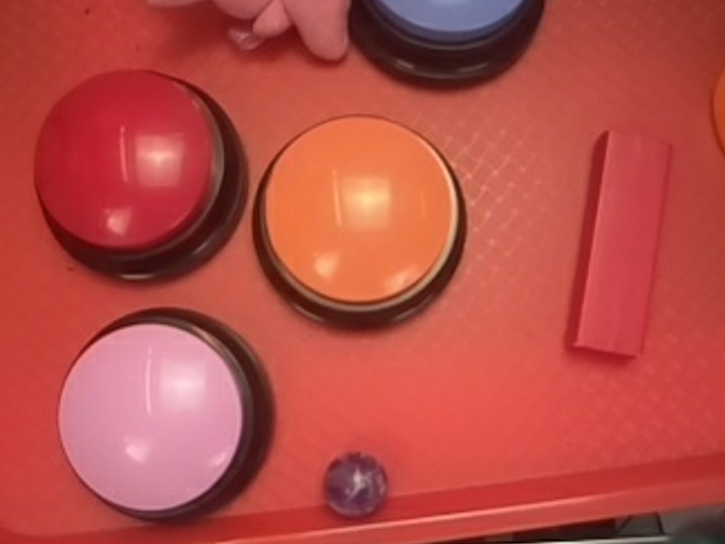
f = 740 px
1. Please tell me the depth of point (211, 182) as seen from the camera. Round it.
Around 30 centimeters.
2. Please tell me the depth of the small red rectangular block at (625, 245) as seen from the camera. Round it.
Around 30 centimeters.
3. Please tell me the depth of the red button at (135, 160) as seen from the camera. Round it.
Around 29 centimeters.
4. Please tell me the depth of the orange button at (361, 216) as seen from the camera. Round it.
Around 29 centimeters.
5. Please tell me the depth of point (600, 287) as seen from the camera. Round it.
Around 29 centimeters.
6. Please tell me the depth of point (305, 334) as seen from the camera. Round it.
Around 31 centimeters.
